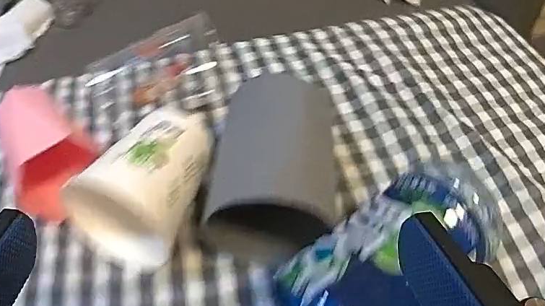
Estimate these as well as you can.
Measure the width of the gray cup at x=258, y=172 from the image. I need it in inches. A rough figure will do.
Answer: Around 3 inches
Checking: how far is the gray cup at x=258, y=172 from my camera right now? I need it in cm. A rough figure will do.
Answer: Around 22 centimetres
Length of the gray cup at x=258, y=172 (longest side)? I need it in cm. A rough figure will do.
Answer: Around 11 centimetres
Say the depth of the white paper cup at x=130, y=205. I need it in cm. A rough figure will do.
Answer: Around 22 centimetres
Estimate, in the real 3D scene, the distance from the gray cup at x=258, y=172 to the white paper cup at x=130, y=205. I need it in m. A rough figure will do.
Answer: Around 0.07 metres
